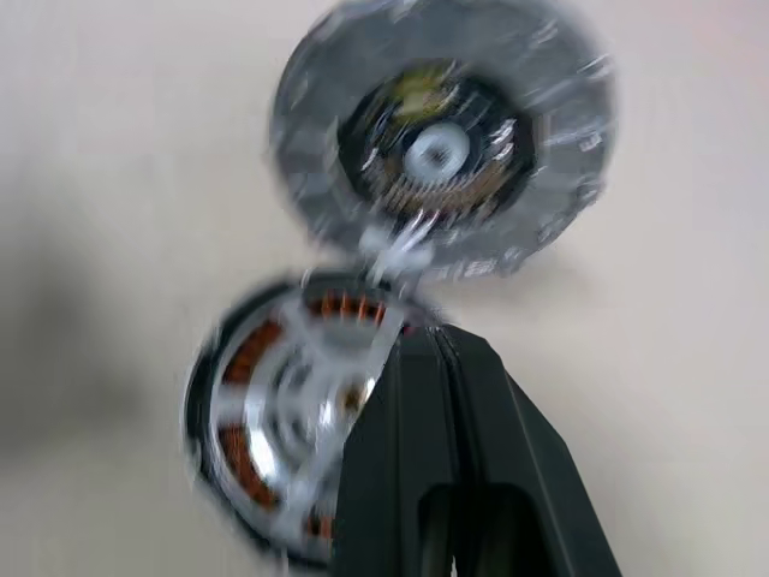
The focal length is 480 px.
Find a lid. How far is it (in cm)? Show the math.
Pixel: (441, 131)
Edge pixels: (270, 139), (612, 139)
Apparent span = 612 - 270 = 342 px
Actual span ≈ 9.2 cm
Depth = focal length · actual span / apparent span = 480 · 9.2 / 342 = 12.9 cm
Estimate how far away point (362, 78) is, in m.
0.119
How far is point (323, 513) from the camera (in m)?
0.129
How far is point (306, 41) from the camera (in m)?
0.111
